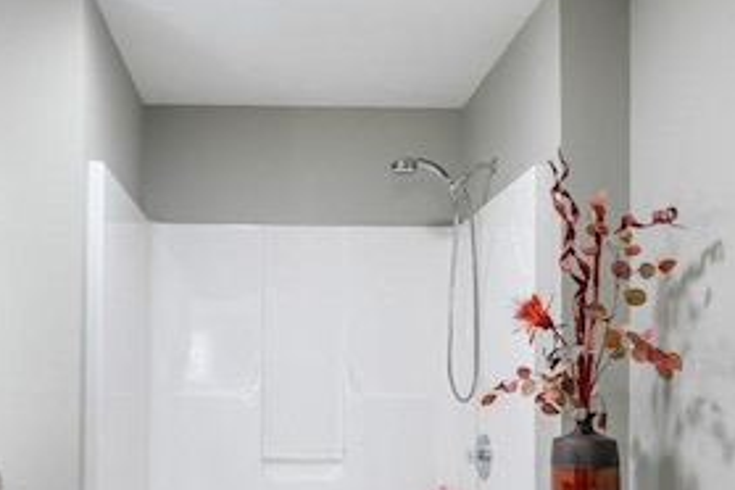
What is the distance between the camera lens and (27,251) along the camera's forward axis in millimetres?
2339

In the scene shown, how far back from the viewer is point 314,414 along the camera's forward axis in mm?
3558

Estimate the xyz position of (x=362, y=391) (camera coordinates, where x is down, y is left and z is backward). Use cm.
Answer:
(70, 3, -360)

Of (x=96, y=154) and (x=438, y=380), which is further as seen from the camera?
(x=438, y=380)

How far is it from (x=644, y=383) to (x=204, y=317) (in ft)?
6.46

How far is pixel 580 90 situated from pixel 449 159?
48.1 inches

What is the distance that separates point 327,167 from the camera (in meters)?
3.77

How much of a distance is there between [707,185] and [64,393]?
6.32 ft

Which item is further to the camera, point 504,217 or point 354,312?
point 354,312

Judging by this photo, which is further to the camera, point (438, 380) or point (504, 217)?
point (438, 380)

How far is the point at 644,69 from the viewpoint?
8.43ft

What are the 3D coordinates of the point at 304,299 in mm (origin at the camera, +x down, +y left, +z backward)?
(267, 309, -3637)

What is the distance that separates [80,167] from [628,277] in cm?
168

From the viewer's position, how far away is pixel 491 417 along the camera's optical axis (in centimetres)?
300

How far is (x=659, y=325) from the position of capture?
2.33m

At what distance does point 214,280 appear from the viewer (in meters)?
3.58

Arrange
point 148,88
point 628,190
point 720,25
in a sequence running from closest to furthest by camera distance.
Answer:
point 720,25 → point 628,190 → point 148,88

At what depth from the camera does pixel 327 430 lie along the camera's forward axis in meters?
3.55

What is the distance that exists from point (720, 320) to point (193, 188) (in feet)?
7.83

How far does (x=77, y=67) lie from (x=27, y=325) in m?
0.83

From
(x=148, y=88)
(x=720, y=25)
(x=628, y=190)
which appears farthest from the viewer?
(x=148, y=88)

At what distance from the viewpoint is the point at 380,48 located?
10.4 feet

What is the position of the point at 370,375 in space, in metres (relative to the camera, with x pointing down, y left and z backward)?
(0.63, 0.00, -3.62)
